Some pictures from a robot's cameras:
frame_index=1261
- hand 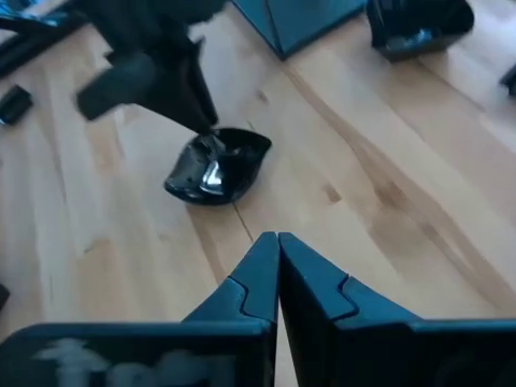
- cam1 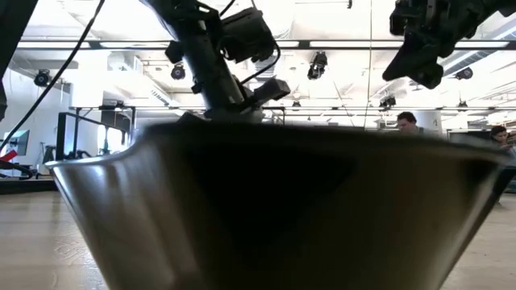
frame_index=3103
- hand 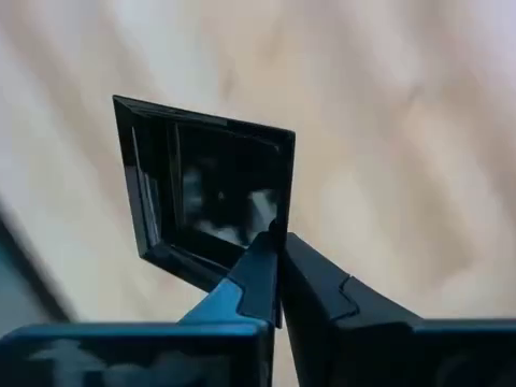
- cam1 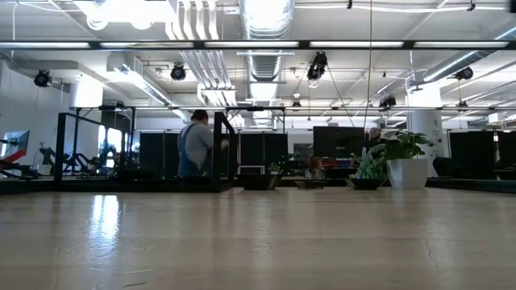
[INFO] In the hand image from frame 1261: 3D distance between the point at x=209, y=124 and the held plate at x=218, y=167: 4.3 cm
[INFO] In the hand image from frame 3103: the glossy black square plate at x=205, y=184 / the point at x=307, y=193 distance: 12.5 cm
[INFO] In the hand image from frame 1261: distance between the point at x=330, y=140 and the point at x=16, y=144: 44.6 cm
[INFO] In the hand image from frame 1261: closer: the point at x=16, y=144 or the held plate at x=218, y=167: The held plate at x=218, y=167
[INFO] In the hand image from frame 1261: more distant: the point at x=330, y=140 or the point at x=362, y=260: The point at x=330, y=140
